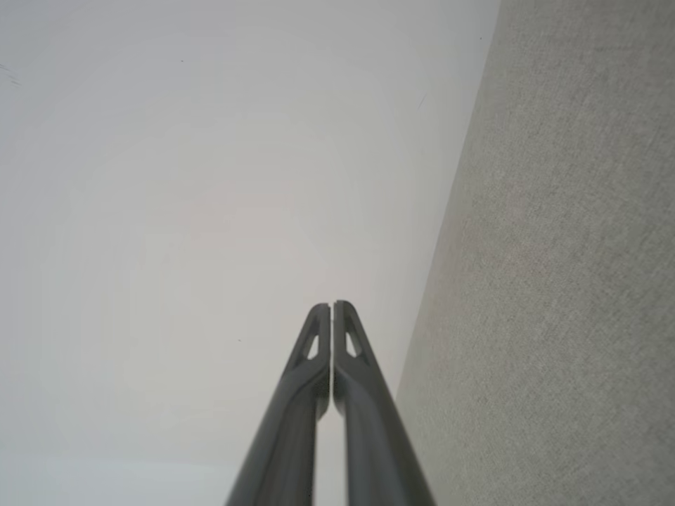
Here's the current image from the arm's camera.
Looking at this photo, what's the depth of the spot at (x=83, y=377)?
62.1 centimeters

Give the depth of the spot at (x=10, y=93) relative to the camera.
41.8 centimeters

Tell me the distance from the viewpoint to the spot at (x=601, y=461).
17.0 centimeters

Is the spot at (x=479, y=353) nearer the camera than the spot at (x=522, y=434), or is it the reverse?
the spot at (x=522, y=434)

